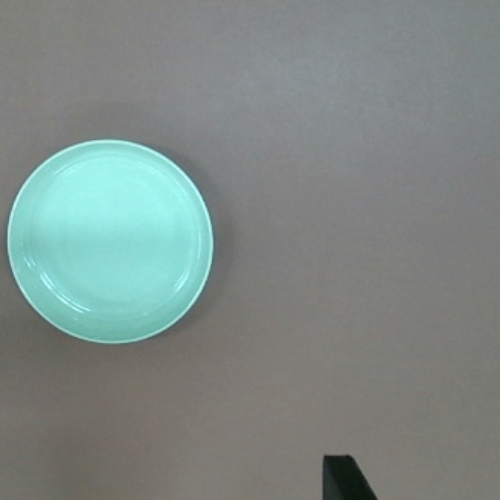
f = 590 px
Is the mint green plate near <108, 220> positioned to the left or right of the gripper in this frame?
Left
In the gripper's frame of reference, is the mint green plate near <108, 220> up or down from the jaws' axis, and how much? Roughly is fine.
Up 42 millimeters
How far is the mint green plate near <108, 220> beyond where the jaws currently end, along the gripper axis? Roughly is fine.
429 millimeters
